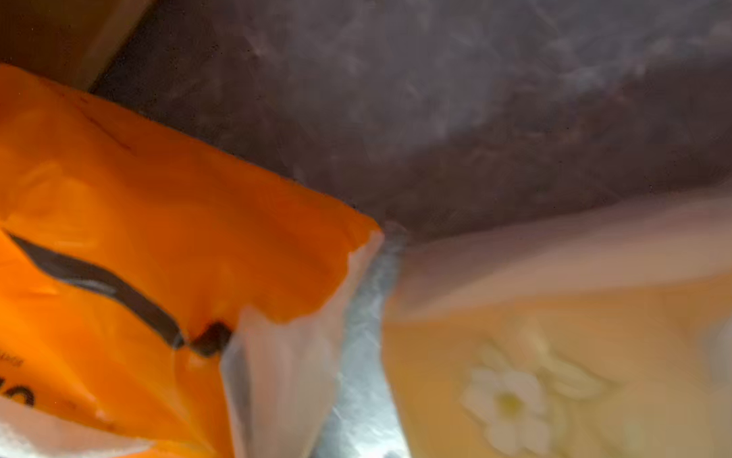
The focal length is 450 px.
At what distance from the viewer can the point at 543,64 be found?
0.127 meters

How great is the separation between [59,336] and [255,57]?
0.314 ft

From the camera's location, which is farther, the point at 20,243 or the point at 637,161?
the point at 637,161

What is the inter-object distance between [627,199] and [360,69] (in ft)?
0.237

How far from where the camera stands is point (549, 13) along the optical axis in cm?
12.5

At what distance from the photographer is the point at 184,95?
142mm

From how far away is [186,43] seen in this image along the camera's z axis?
13.9 cm

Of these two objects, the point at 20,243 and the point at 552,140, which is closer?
the point at 20,243

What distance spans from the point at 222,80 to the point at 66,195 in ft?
0.260

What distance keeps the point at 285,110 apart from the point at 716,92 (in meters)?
0.100

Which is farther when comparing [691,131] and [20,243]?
[691,131]

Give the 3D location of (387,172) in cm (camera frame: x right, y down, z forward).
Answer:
(0.4, -1.5, 13.7)

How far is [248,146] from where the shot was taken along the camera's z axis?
0.141 metres

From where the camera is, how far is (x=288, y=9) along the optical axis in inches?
5.23

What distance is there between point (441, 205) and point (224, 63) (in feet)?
0.253

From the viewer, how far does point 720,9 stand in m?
0.122

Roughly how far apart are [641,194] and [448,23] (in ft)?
0.198

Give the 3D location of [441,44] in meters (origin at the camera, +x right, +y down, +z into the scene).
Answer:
(0.018, -0.045, 0.129)

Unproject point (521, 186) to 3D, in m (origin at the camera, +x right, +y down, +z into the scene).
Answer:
(0.038, -0.010, 0.133)

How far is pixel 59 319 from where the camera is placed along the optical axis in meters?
0.072

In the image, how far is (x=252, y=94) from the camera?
139 mm
